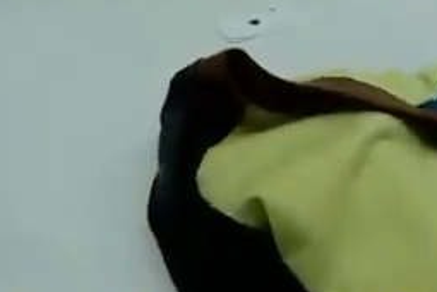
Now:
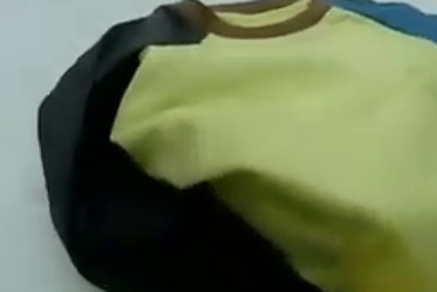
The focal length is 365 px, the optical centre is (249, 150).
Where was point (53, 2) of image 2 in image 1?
[61, 50]
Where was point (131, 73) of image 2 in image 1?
moved
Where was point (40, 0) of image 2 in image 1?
[48, 47]
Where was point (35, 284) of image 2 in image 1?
out of view
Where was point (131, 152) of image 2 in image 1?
moved
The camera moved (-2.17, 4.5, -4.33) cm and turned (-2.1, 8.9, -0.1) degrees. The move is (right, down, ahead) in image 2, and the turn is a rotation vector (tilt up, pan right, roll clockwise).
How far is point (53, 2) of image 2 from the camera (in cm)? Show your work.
Match in image 1: (61, 50)
Lens distortion: too large to triangulate
Depth by eye ≈ 30.6 cm
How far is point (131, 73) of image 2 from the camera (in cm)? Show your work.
Match in image 1: it moved, so can't triangulate
Depth by eye ≈ 15.9 cm
